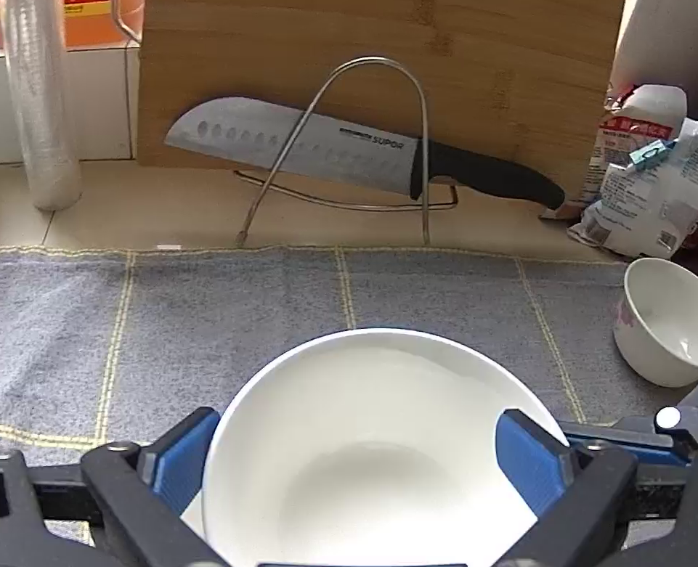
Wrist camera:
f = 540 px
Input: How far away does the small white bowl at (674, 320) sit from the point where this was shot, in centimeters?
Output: approximately 39.3 centimeters
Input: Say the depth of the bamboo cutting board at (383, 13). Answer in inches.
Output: approximately 13.1 inches
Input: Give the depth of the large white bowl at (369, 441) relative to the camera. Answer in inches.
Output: approximately 6.2 inches
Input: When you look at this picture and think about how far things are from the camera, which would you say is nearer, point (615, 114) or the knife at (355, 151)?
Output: the knife at (355, 151)
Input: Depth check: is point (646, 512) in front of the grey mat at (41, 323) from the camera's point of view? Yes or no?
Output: yes
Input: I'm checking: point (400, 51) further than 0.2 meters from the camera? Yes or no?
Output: yes
